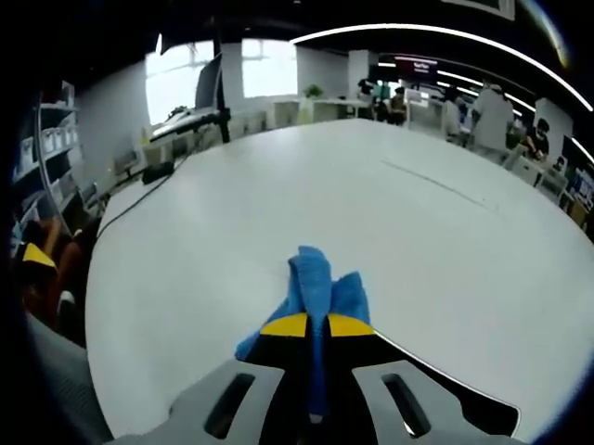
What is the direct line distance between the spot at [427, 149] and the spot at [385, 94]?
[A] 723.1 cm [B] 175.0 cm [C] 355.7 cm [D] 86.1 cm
[C]
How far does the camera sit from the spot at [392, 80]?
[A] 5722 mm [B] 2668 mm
[B]
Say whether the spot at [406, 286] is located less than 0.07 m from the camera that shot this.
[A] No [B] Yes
[A]
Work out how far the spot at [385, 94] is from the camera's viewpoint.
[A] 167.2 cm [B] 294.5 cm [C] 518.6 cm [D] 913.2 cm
[B]
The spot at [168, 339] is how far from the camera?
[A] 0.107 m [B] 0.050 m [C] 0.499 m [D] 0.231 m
[A]
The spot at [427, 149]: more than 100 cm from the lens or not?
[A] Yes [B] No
[B]
